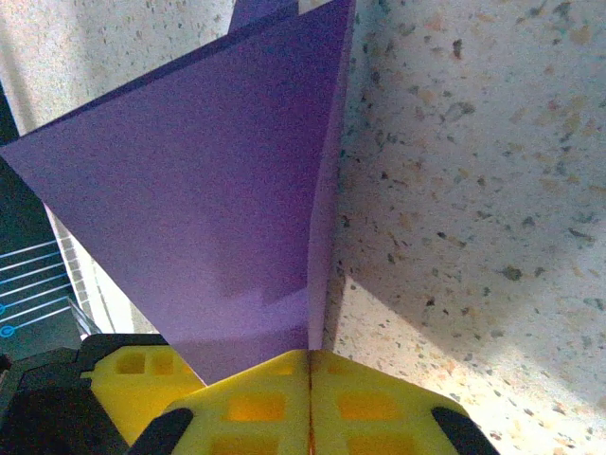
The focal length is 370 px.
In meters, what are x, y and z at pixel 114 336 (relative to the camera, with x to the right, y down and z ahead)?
(-0.074, 0.041, 0.143)

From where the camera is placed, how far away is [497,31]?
0.224ft

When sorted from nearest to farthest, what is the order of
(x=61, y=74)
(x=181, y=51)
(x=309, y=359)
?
(x=309, y=359)
(x=181, y=51)
(x=61, y=74)

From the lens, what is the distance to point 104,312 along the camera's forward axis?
416 mm

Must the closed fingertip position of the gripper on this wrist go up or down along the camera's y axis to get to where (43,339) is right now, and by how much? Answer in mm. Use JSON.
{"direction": "down", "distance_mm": 135}

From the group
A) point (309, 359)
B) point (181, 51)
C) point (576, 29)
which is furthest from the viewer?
point (181, 51)

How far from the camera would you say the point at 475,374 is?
0.309 ft

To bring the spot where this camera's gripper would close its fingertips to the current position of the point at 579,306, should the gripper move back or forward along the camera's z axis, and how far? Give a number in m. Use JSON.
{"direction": "back", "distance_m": 0.020}

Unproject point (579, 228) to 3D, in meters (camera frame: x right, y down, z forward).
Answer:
(0.052, 0.000, 0.069)

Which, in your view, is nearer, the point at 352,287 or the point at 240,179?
the point at 240,179

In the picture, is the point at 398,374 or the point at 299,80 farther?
the point at 398,374

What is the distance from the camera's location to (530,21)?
0.064 m

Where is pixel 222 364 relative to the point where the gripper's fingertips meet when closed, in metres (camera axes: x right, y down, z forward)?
(-0.028, 0.008, 0.025)

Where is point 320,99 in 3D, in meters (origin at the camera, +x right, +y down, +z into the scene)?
(0.003, -0.029, 0.080)

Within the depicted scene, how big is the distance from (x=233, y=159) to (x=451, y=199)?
0.164ft

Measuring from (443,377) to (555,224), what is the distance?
0.053 metres

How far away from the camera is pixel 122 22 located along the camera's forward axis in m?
0.173

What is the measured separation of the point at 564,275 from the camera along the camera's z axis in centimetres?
7.3

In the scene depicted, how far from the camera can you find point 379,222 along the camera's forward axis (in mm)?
102

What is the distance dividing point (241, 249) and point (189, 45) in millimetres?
92

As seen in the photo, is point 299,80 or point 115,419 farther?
point 115,419

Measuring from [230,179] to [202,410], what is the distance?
4.7 cm

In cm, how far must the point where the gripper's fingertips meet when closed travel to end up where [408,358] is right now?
3.4

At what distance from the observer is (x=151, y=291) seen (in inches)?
3.83

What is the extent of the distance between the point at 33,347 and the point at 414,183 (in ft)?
2.230

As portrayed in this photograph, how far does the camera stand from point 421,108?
0.273 feet
